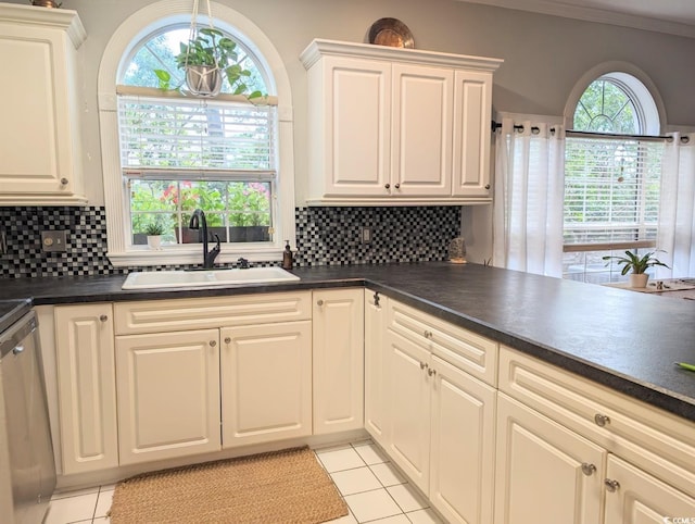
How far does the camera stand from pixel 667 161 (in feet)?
12.7

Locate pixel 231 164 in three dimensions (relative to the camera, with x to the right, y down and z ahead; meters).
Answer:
(-0.70, -0.59, 2.95)

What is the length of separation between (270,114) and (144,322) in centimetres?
146

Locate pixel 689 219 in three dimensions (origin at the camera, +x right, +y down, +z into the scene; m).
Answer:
(2.76, -0.35, 3.92)

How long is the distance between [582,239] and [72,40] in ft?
11.8

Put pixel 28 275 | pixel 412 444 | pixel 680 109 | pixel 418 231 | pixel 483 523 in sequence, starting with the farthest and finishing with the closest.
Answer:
pixel 680 109, pixel 418 231, pixel 28 275, pixel 412 444, pixel 483 523

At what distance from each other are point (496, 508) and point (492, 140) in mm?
2505

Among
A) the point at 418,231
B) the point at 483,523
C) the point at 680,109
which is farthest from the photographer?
the point at 680,109

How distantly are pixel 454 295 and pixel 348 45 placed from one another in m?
1.52

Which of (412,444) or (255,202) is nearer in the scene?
(412,444)

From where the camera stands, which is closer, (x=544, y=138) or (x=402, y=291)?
(x=402, y=291)

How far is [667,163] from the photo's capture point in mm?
3877

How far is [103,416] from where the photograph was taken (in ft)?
7.36

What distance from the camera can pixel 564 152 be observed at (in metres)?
3.54

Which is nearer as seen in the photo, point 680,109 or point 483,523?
point 483,523

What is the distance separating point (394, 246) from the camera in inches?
128

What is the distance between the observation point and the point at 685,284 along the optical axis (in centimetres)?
353

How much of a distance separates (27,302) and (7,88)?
40.7 inches

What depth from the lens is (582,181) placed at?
3742mm

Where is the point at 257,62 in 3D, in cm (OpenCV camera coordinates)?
(-54, -121, 294)

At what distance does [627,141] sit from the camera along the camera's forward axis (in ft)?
12.5

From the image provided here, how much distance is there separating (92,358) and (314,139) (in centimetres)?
165

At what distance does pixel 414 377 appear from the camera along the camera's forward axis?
2070 mm
